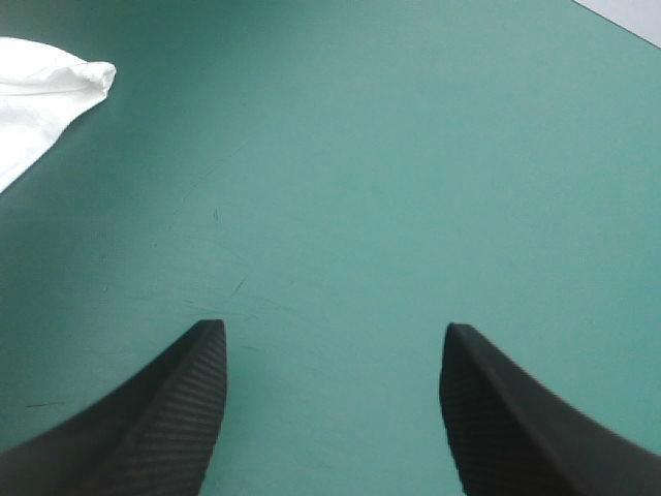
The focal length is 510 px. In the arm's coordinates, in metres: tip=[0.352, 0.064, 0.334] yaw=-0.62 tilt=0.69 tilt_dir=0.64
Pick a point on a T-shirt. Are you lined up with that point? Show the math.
T-shirt: at (41, 93)
Spot straight below the gripper: (240, 367)
Error right in the picture ≈ -0.152 m
Error up in the picture ≈ 0.184 m
Picture right, in the arm's axes = (cos(yaw), sin(yaw)) = (cos(-0.62), sin(-0.62)) = (0.814, -0.581)
Picture up, in the arm's axes = (-sin(yaw), cos(yaw)) = (0.581, 0.814)
Move = error right · picture right + error up · picture up = -0.152 · (0.814, -0.581) + 0.184 · (0.581, 0.814) = (-0.017, 0.238) m
Goal = tip + move = (0.352, 0.064) + (-0.017, 0.238) = (0.335, 0.302) m
Distance to move = √((-0.017)² + 0.238²) = 0.239 m
Lined up (within 0.02 m)? 0.239 ≥ 0.02, so no
